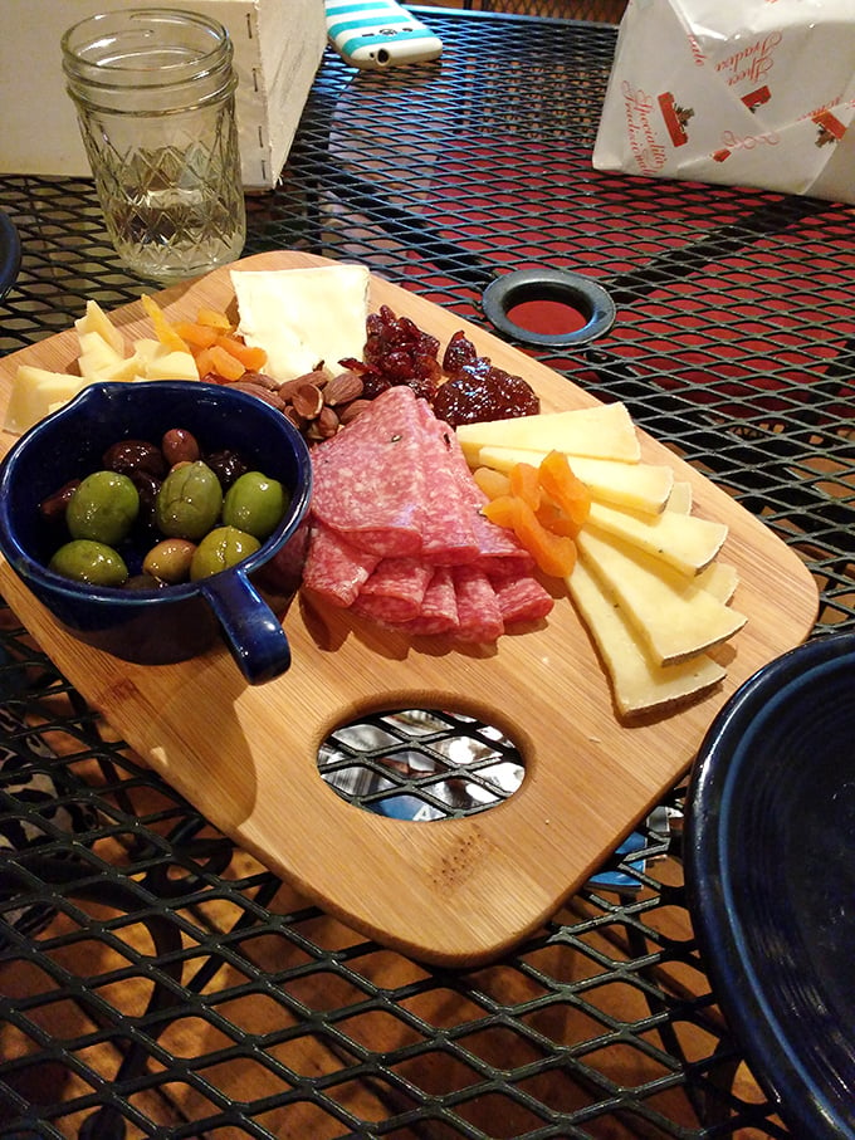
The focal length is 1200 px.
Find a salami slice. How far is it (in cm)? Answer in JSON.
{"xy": [375, 478], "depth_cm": 48.1}
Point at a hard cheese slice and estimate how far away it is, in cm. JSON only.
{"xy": [558, 434], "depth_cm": 50.5}
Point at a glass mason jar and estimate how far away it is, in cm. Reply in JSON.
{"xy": [160, 137], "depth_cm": 54.3}
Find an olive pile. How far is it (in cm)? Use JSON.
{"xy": [162, 515], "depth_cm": 43.5}
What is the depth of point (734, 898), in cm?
35.2
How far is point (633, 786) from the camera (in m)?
0.416
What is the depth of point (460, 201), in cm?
65.2
